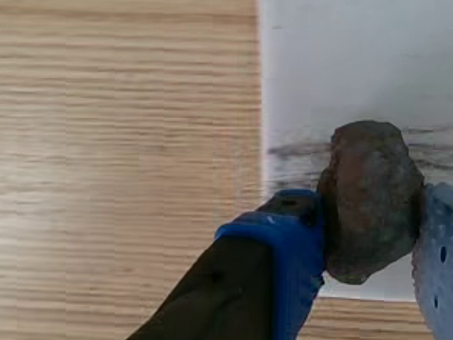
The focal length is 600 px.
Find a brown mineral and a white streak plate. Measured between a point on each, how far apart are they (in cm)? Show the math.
Brown mineral: pixel (368, 201), depth ≈ 12.4 cm
White streak plate: pixel (438, 17), depth ≈ 10.2 cm
Gap across the image ≈ 3.2 cm
Depth gap = 12.4 - 10.2 = 2.2 cm
Total distance = √(gap across the image² + depth gap²) = √(3.2² + 2.2²) = 3.9 cm
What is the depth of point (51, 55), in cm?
12.3
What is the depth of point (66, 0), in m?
0.118
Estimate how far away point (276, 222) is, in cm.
11.4
